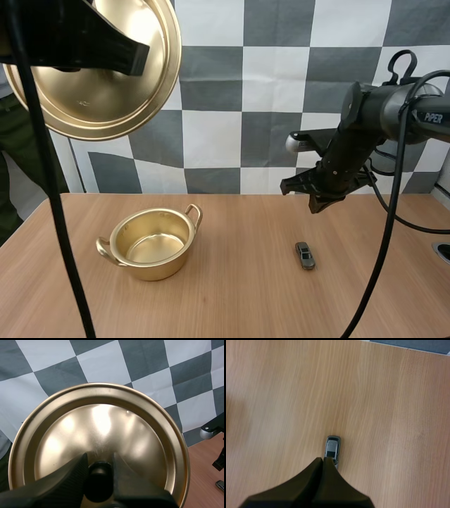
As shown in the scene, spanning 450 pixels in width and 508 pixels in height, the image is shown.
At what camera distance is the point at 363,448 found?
0.830 ft

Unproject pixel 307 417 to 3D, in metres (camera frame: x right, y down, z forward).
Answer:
(-0.059, -0.014, 0.256)

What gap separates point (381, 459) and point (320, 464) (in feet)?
0.585

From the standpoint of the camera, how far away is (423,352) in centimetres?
26.4

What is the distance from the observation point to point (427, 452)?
0.252m

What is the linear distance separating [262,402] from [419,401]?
30.2 centimetres

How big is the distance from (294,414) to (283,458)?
8.4cm

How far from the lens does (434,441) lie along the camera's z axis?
253 millimetres

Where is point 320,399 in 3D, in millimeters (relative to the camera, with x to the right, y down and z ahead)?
(-36, -48, 259)

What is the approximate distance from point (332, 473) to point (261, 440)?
0.219 m

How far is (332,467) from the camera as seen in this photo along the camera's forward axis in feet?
0.318

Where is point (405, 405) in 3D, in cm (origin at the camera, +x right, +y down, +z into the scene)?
(12.7, -3.8, 25.8)

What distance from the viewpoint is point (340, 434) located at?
255 mm

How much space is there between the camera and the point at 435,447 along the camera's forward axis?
9.94 inches

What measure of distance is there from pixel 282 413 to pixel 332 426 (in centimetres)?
9.7

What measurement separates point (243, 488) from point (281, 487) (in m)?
0.254

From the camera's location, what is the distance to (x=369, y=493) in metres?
0.248

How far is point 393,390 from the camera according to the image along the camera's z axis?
0.852 ft
